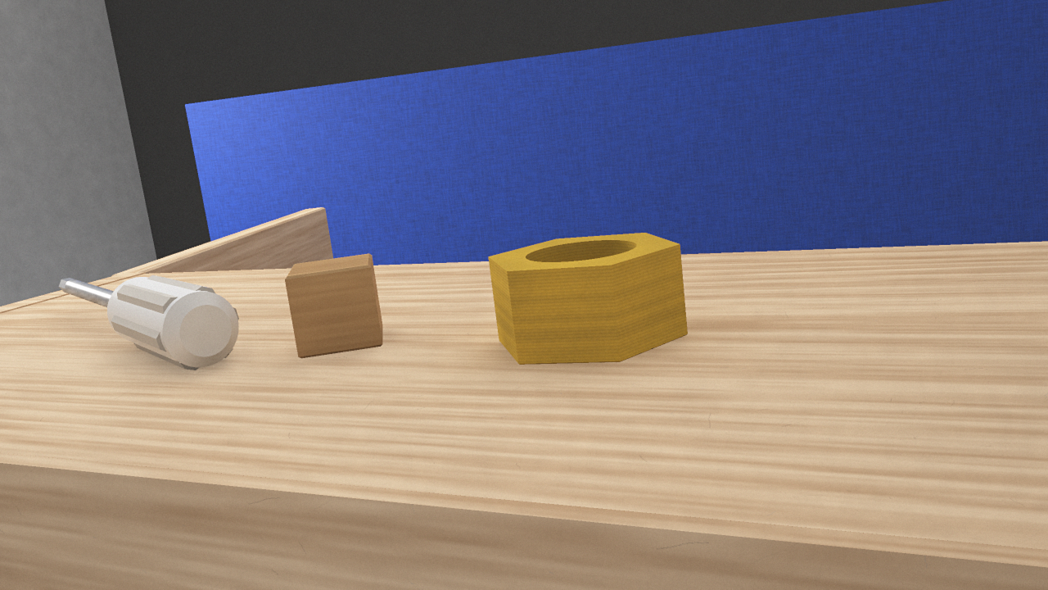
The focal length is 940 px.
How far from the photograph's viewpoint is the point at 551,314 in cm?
19.4

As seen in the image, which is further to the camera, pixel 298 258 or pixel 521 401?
pixel 298 258

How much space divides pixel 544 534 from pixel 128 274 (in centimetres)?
33.5

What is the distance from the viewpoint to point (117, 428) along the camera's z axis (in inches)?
7.46

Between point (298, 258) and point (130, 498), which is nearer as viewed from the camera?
point (130, 498)

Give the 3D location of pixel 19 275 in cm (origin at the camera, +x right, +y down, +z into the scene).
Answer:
(-229.2, -8.7, 424.7)

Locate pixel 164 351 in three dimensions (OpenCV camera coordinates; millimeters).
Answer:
(-87, 14, 226)

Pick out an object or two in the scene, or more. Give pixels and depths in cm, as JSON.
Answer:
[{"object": "cube", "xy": [334, 306], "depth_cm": 22.6}]

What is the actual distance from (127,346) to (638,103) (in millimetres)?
681

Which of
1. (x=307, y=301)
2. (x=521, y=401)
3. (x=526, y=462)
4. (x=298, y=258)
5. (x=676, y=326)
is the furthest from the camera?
(x=298, y=258)

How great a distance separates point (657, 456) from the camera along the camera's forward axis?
0.465ft

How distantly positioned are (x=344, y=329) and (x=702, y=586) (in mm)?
131

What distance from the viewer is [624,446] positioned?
0.484 ft

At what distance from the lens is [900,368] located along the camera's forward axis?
0.551ft

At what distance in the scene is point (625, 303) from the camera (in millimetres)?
192

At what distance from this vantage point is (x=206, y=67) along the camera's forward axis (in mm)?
4605

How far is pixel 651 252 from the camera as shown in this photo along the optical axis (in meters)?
0.196

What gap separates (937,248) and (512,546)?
18.5 cm
